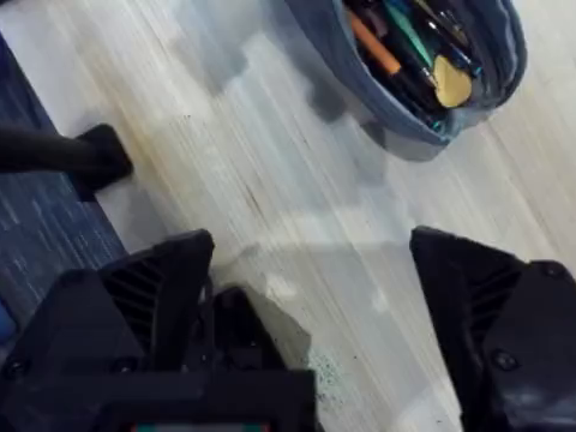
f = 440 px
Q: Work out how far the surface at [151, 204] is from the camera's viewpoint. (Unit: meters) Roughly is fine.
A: approx. 0.37 m
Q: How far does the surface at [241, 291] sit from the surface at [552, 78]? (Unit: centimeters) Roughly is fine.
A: approx. 31 cm
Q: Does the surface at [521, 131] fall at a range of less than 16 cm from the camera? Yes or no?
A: no
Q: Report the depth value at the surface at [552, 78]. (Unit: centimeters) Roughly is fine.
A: approx. 35 cm
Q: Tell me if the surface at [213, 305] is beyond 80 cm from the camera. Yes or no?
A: no
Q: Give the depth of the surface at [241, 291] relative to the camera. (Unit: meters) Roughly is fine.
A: approx. 0.37 m
